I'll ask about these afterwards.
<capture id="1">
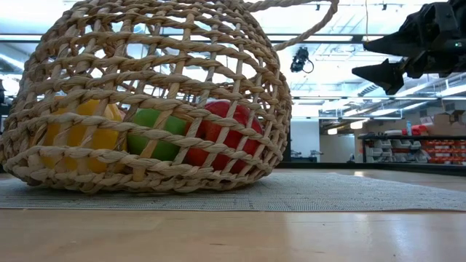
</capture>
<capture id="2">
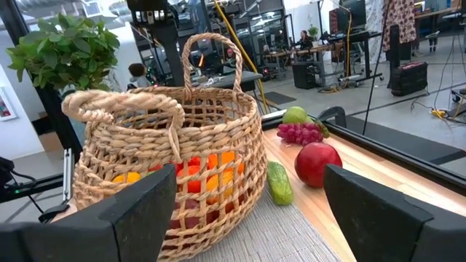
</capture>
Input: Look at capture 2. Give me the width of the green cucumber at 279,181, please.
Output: Best guess: 3.7 centimetres.
